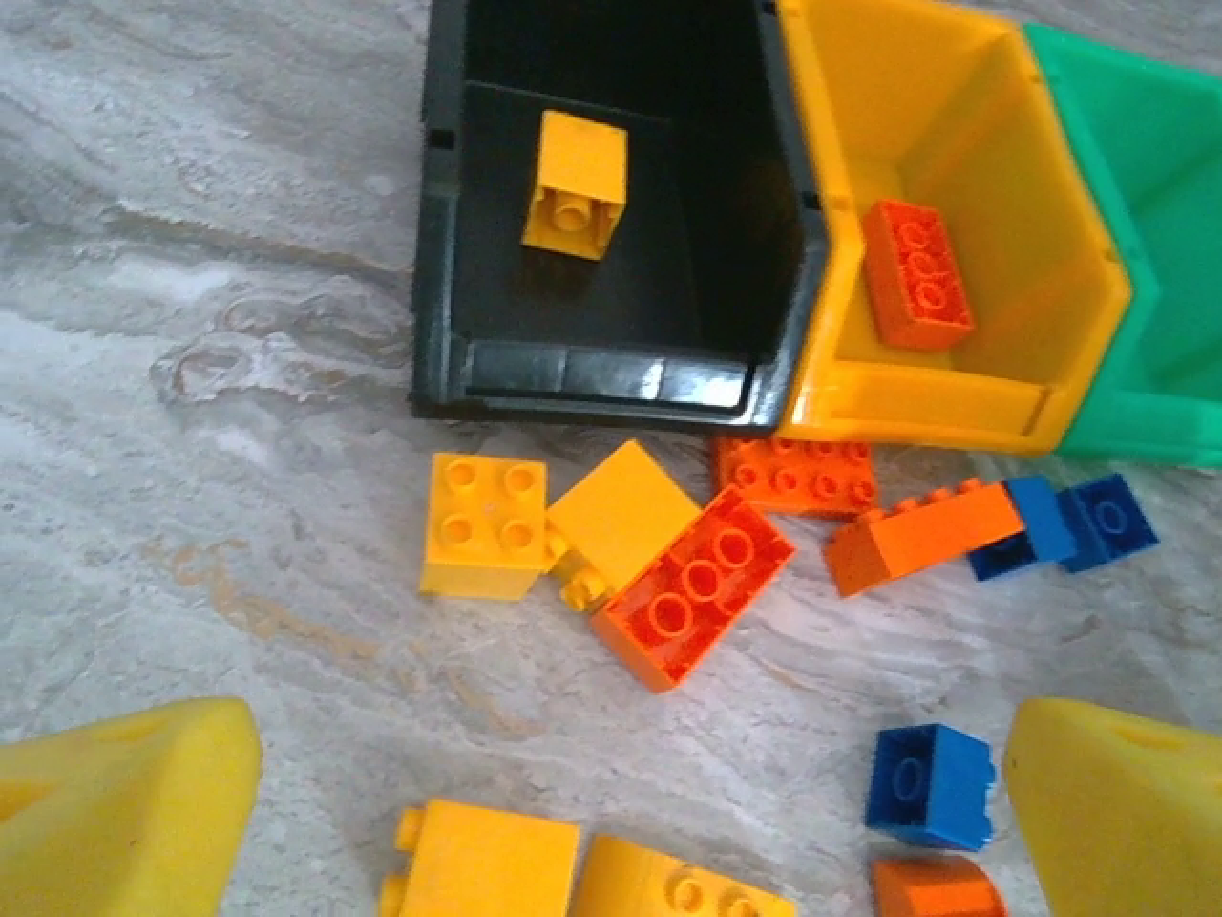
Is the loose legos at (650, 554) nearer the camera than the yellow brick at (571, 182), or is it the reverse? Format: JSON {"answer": "loose legos"}
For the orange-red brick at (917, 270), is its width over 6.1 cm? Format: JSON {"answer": false}
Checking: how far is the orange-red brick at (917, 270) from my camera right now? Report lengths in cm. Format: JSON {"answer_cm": 31.5}
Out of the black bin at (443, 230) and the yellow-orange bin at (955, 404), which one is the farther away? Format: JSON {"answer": "yellow-orange bin"}
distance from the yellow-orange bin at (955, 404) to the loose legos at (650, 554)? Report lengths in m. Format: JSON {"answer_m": 0.132}
